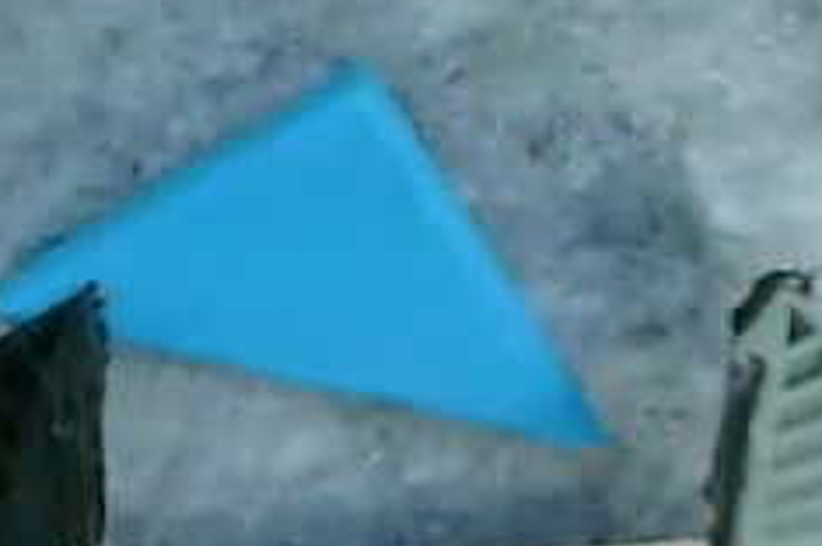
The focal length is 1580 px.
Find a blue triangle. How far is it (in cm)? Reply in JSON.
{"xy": [278, 264], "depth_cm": 11.7}
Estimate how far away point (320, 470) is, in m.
0.131
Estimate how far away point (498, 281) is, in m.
0.119
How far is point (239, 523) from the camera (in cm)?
13.2
